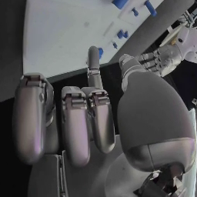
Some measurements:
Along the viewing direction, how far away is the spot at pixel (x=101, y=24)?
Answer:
24.6 cm
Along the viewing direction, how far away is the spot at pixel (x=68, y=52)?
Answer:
27.6 cm
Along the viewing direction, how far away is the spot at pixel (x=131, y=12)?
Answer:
24.3 cm
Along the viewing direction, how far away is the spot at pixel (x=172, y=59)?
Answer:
28.7 cm
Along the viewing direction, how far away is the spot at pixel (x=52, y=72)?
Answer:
31.4 cm
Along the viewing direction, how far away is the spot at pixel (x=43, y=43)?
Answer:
19.4 cm
